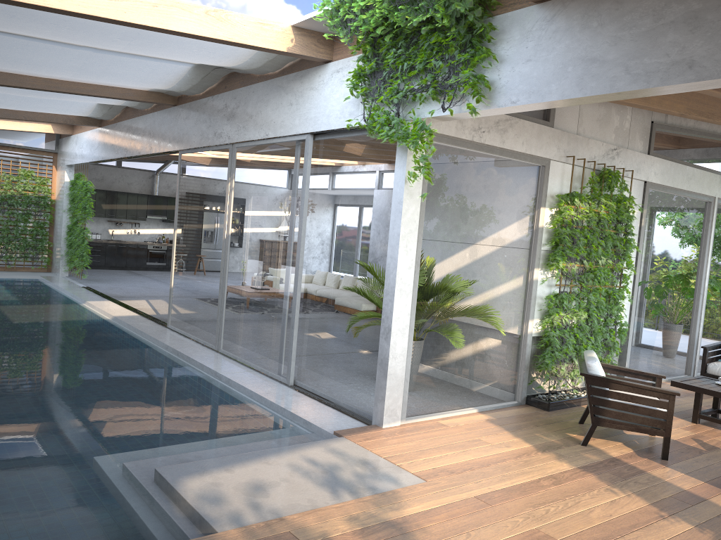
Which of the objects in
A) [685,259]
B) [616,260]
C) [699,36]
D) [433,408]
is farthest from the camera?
[685,259]

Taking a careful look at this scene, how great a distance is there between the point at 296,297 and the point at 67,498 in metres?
3.27

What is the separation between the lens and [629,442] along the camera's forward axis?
5729mm

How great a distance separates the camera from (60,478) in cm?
415

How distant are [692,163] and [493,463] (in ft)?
19.5

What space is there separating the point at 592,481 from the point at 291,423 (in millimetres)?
2596

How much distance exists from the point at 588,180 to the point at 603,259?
36.2 inches

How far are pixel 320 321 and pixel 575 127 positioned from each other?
11.5 ft

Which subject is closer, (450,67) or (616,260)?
(450,67)

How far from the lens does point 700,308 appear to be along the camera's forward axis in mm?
9093

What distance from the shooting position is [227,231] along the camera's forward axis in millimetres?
8101

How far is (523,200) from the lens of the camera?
6474 mm

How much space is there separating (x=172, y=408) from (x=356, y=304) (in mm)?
1993

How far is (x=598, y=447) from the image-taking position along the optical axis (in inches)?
217

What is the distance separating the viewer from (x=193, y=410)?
5.86 meters

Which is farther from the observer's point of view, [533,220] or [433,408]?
[533,220]

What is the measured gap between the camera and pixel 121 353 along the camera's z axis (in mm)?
7942

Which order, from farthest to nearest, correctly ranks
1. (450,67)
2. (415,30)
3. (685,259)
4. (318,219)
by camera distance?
(685,259) > (318,219) > (415,30) > (450,67)

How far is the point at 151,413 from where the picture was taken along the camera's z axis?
5652 millimetres

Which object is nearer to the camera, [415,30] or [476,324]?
[415,30]

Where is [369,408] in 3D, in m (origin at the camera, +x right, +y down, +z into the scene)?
(0.08, 1.30, 5.83)

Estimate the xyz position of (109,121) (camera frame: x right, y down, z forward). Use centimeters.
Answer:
(-503, -299, 1252)

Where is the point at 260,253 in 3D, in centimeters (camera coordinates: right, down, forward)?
(-119, -20, 741)
